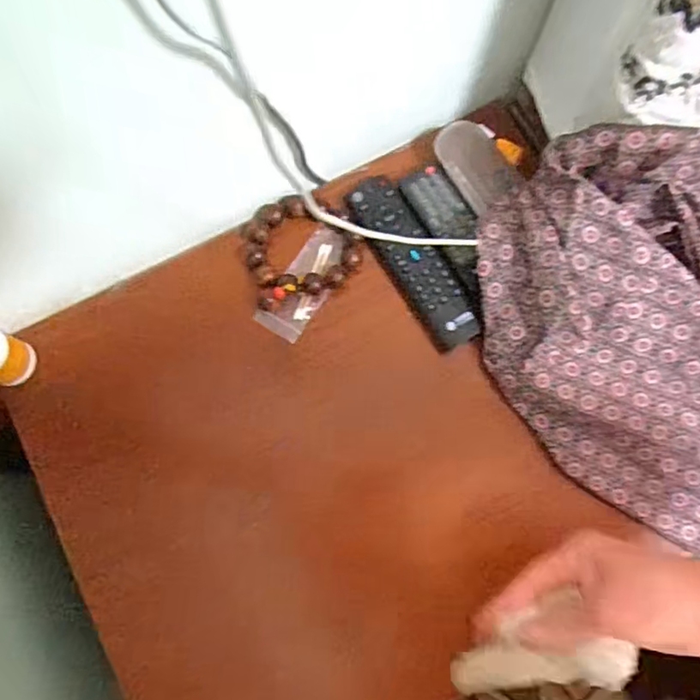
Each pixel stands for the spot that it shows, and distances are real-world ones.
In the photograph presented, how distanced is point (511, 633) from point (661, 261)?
0.275 m

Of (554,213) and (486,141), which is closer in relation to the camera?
(554,213)

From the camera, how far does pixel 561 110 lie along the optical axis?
0.456m

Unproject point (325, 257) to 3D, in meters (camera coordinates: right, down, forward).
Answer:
(-0.021, -0.079, 0.500)

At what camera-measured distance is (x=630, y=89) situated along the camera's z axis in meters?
0.390

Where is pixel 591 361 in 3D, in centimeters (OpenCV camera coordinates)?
(18.6, 0.9, 45.0)

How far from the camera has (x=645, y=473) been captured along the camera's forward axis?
44.7 centimetres

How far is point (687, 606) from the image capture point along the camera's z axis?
1.091 feet

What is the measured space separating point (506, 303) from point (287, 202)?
20.1 cm

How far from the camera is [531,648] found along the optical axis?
0.368 m

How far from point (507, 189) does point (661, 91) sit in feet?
0.419

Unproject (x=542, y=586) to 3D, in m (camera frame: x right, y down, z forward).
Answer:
(0.122, 0.150, 0.370)

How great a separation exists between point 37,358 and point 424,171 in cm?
35.7

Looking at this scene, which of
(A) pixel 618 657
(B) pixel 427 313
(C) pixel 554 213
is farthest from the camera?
(B) pixel 427 313

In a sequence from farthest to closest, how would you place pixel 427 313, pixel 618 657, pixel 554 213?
1. pixel 427 313
2. pixel 554 213
3. pixel 618 657

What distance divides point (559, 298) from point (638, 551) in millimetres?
174

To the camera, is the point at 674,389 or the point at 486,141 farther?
the point at 486,141

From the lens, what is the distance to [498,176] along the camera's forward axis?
484 millimetres

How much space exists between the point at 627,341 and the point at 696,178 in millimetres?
137

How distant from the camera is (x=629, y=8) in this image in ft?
1.173

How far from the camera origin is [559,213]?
421mm

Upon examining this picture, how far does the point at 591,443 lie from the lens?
1.476ft
